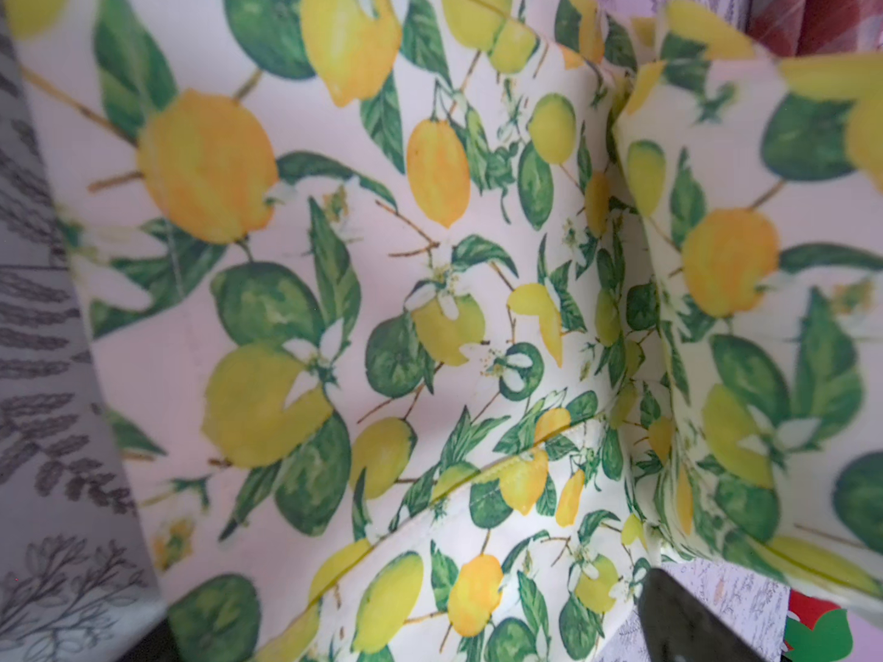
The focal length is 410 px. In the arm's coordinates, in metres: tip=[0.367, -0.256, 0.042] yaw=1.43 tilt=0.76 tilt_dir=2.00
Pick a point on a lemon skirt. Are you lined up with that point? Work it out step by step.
Lemon skirt: pixel (446, 290)
Going straight down, the gripper lands at: (401, 560)
Offset right in the image ≈ 0.014 m
Offset up in the image ≈ 0.066 m
Image right, in the arm's axes = (cos(yaw), sin(yaw)) = (cos(1.43), sin(1.43)) = (0.140, 0.990)
Image up, in the arm's axes = (-sin(yaw), cos(yaw)) = (-0.990, 0.140)
Move = offset right · image right + offset up · image up = 0.014 · (0.140, 0.990) + 0.066 · (-0.990, 0.140) = (-0.063, 0.023) m
New position = tip + move = (0.367, -0.256) + (-0.063, 0.023) = (0.304, -0.233) m
Length of the move = √((-0.063)² + 0.023²) = 0.067 m
Lined up (within 0.02 m)? 0.067 ≥ 0.02, so no
